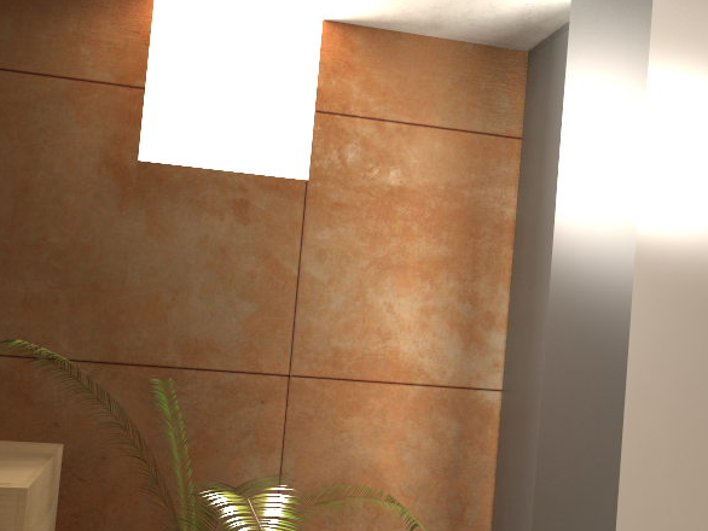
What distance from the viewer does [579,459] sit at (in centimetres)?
298

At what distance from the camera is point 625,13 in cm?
299

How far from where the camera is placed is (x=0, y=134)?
3774mm

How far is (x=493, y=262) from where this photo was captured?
405cm

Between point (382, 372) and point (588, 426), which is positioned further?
point (382, 372)

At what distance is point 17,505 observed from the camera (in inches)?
109

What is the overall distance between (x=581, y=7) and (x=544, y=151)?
27.5 inches

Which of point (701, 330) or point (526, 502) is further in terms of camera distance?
point (526, 502)

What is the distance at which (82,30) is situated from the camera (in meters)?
3.84

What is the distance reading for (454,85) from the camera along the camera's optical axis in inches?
160

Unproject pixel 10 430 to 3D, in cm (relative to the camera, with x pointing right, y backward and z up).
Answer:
(-115, -373, -56)

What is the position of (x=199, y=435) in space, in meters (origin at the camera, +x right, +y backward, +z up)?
(-0.54, -3.83, -0.60)

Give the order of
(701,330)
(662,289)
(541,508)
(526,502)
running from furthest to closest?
(526,502) → (541,508) → (662,289) → (701,330)

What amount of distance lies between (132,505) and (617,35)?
2261 mm

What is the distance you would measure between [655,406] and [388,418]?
178 cm

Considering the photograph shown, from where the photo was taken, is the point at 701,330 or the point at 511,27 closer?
the point at 701,330

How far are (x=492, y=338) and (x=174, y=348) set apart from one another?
3.83 ft

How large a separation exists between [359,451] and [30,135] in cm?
160

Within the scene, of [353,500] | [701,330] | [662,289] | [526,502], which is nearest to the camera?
[701,330]

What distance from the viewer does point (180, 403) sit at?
3.83 m

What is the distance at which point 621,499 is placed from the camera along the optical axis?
7.84 feet

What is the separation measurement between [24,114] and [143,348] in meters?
0.90

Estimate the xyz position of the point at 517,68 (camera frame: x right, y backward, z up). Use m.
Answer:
(0.63, -4.11, 0.76)
